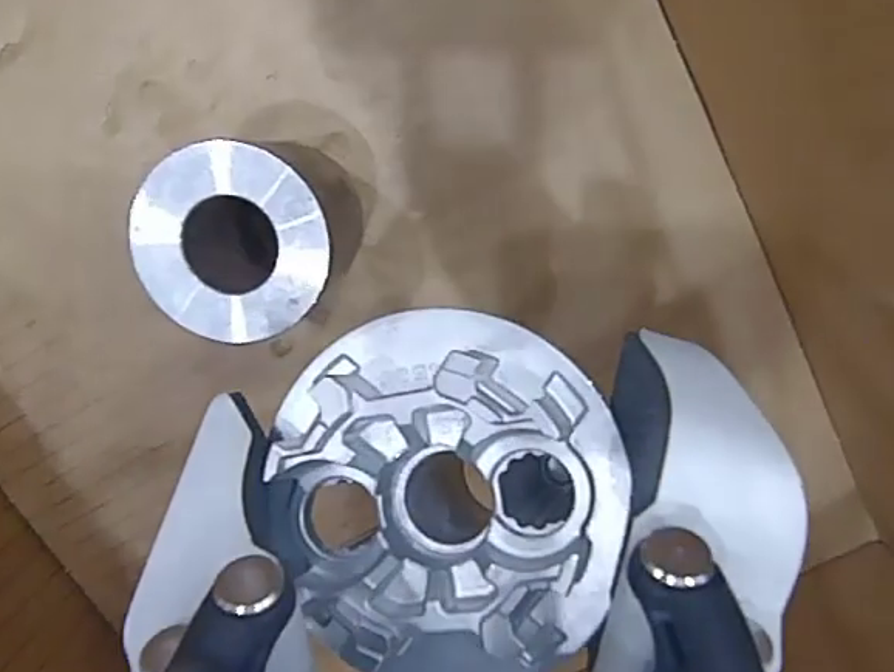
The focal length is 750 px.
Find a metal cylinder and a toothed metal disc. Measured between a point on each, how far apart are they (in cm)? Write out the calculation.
Metal cylinder: pixel (229, 228), depth ≈ 15.2 cm
Toothed metal disc: pixel (483, 449), depth ≈ 11.0 cm
Difference across the image ≈ 6.7 cm
Depth difference = 15.2 - 11.0 = 4.2 cm
Straight-line distance = √(difference across the image² + depth difference²) = √(6.7² + 4.2²) = 7.9 cm
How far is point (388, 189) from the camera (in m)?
0.189
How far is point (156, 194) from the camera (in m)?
0.139
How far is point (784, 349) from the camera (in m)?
0.203
